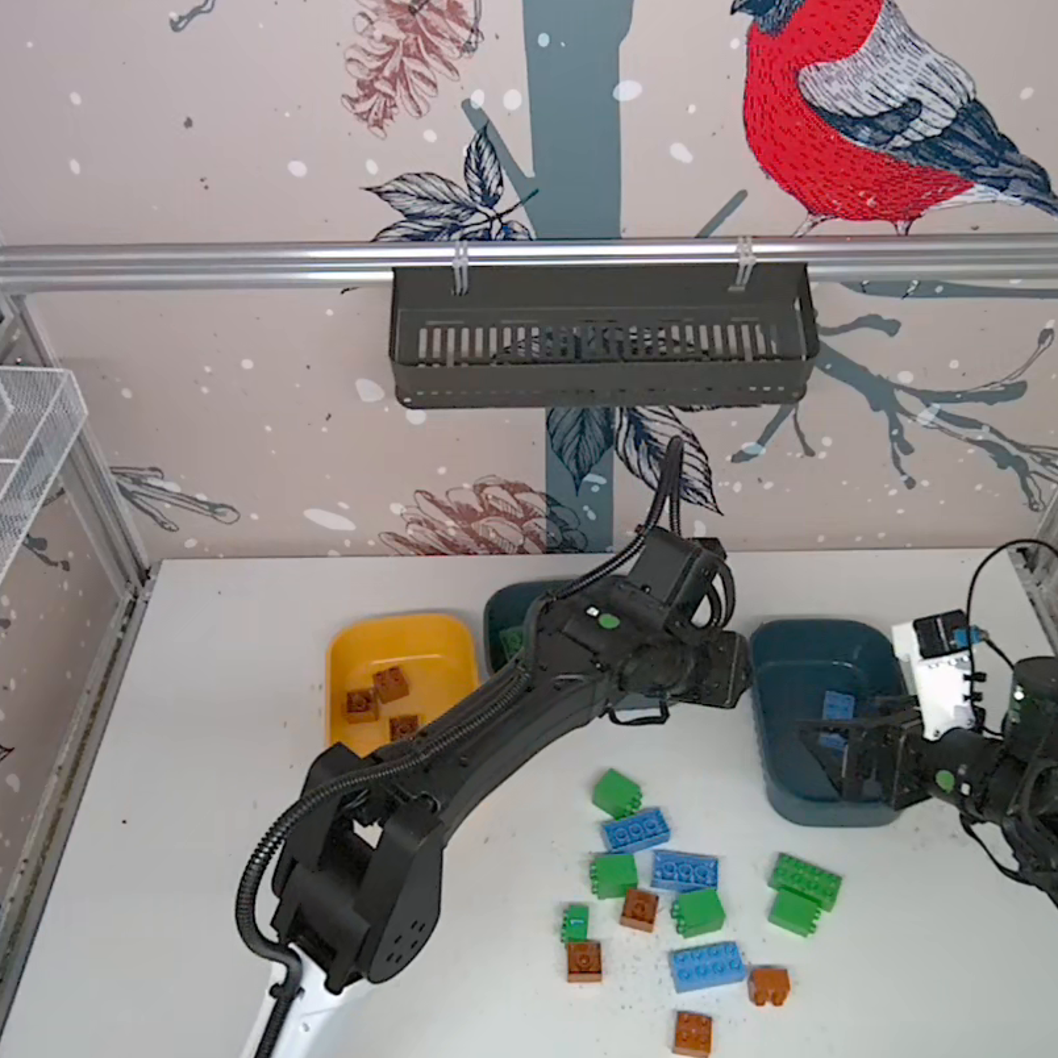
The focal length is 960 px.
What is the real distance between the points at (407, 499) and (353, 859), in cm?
71.8
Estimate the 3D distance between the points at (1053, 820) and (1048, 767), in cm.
3.5
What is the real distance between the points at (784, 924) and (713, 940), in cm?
7.1
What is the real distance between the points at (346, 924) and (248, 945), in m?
0.068
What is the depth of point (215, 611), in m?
1.221
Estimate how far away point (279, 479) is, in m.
1.195
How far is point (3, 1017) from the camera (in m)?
0.877
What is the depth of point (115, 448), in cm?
116.1
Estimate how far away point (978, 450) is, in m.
1.182
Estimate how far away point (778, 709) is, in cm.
109.5
